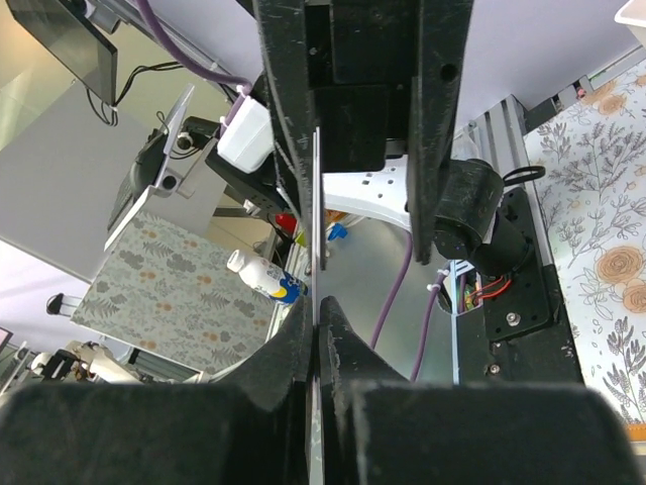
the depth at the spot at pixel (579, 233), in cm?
44.9 centimetres
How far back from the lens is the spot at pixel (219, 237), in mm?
2837 millimetres
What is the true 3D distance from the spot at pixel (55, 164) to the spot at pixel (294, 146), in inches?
89.1 inches
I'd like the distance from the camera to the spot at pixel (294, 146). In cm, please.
19.2 centimetres
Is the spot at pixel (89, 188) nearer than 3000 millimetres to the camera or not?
yes
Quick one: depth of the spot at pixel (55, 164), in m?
2.046 metres
